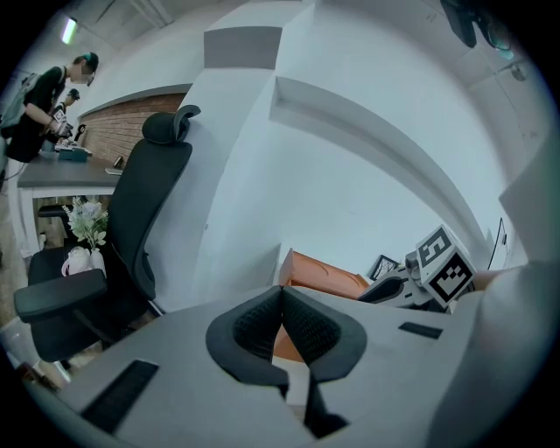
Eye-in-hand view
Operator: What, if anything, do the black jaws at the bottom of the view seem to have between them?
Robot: Nothing clearly gripped
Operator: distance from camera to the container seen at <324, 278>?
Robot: Judging by eye, the container seen at <324, 278> is 294 millimetres from the camera.
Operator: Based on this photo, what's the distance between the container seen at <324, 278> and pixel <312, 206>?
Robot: The straight-line distance between the container seen at <324, 278> and pixel <312, 206> is 439 millimetres.
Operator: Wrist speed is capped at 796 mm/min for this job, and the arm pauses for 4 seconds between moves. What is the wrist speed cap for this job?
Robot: The wrist speed is capped at 796 mm/min.
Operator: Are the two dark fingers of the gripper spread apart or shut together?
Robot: Their far tips appear to meet, so the gripper looks closed or nearly closed.
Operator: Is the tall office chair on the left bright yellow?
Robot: No, the chair is black.
